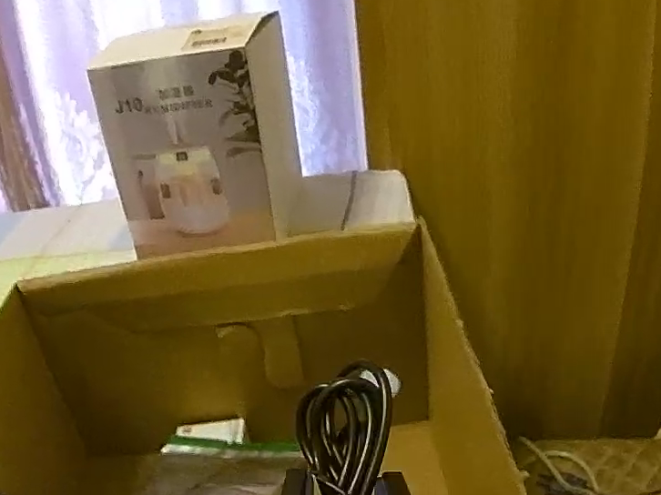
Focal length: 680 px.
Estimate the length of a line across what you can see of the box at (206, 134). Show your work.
Actual span ≈ 15.7 cm
Endpoints: (107, 149), (293, 122)
Span in the image = √((293 − 107)² + (149 − 122)²) = 188 px
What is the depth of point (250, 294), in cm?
33.3
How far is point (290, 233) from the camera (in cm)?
59.8
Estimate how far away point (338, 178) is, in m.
0.679
